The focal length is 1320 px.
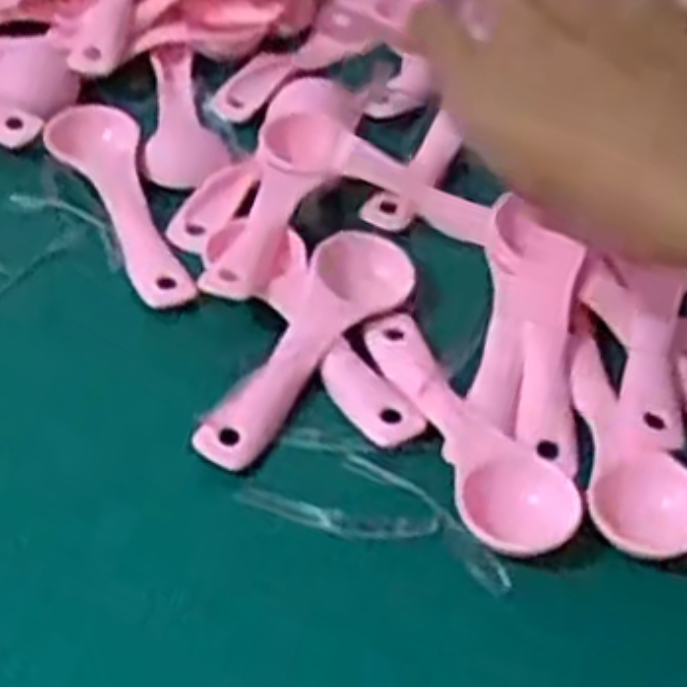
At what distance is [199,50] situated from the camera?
22.61 inches

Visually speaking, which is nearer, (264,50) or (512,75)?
(512,75)

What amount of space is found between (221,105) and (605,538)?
258 millimetres

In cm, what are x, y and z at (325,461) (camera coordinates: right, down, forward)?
(-0.6, 3.8, 42.9)

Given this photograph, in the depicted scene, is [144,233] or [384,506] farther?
[144,233]

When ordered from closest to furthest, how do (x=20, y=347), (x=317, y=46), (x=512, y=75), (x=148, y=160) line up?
(x=512, y=75) → (x=20, y=347) → (x=148, y=160) → (x=317, y=46)

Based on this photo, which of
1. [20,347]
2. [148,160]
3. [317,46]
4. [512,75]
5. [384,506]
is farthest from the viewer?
[317,46]

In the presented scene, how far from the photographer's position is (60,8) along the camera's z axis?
1.900ft

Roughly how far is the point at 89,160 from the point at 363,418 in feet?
0.538

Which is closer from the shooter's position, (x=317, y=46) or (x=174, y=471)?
(x=174, y=471)

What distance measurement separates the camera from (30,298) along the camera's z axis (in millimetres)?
471

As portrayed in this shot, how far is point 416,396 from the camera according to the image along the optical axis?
439mm

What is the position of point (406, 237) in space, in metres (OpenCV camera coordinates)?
(0.024, -0.041, 0.517)

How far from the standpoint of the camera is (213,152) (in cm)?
53.0

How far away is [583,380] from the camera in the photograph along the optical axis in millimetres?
443

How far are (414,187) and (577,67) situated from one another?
0.154m

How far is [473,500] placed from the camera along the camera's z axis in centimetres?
39.8

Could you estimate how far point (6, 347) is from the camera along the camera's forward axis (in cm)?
45.6

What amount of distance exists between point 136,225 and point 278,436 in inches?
4.57

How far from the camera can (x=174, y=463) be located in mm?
423

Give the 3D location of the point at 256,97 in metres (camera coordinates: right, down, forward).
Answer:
(-0.037, -0.105, 0.562)

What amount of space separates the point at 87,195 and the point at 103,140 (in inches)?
1.27

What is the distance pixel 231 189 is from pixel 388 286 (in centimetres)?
8.3
